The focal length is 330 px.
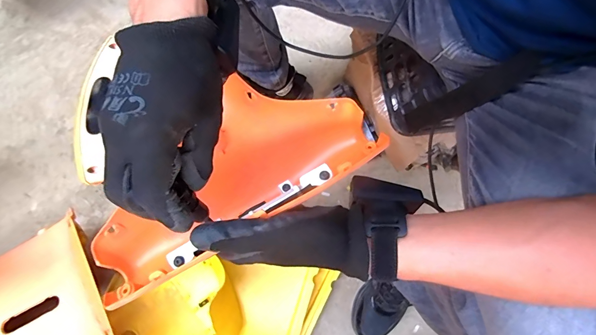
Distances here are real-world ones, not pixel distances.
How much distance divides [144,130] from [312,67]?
0.681 metres

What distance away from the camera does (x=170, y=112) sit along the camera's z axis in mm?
210

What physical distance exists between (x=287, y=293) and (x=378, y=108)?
0.431 m

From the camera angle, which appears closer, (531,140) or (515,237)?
(515,237)

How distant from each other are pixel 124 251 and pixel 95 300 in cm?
31.2

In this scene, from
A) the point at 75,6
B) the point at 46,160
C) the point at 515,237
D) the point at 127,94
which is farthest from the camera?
the point at 75,6

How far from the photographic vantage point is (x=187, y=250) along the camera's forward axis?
0.281 m

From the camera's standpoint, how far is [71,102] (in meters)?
0.839

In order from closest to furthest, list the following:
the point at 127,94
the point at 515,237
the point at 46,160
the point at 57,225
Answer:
the point at 127,94
the point at 515,237
the point at 57,225
the point at 46,160

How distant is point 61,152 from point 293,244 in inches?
30.61

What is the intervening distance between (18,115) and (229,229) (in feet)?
2.906

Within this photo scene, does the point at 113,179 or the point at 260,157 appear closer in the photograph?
the point at 113,179

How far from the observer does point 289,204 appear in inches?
10.92

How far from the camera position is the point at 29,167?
804mm

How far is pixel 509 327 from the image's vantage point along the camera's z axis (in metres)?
0.257

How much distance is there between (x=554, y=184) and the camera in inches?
11.54

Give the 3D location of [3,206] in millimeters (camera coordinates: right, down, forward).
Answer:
(-681, 90, 782)

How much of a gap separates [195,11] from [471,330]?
36.6cm

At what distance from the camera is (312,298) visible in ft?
2.265

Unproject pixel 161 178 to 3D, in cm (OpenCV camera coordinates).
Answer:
(-8.8, 0.7, 21.5)

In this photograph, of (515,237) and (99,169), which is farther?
(99,169)

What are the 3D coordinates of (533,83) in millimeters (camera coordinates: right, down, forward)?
(259, -92, 349)

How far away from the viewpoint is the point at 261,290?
69.1cm
